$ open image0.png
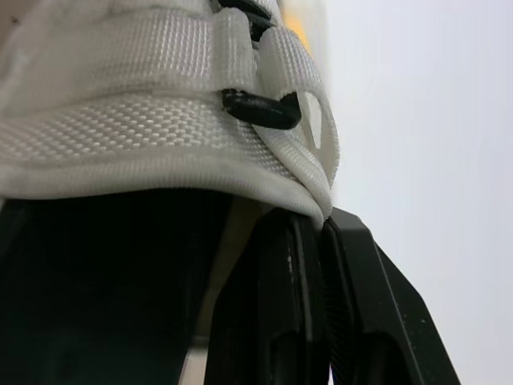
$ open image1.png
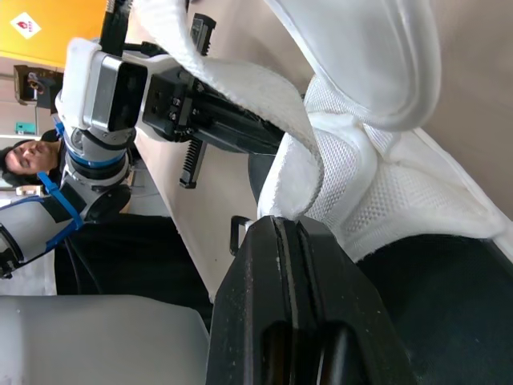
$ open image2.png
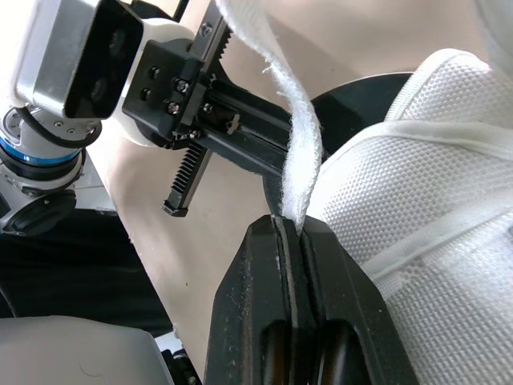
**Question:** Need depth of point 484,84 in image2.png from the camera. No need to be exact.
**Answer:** 10 cm

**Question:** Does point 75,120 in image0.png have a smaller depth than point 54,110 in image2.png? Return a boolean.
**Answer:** True

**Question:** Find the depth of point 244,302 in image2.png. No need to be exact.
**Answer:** 6 cm

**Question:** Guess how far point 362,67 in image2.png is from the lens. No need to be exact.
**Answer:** 16 cm

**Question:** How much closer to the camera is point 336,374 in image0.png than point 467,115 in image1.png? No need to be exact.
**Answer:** 6 cm

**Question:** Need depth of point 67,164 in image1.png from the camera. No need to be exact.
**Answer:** 32 cm

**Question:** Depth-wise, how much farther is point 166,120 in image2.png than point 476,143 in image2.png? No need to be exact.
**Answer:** 4 cm

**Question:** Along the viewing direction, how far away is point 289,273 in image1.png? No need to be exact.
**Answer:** 6 cm

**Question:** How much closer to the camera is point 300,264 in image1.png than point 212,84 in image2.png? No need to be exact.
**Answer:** 7 cm

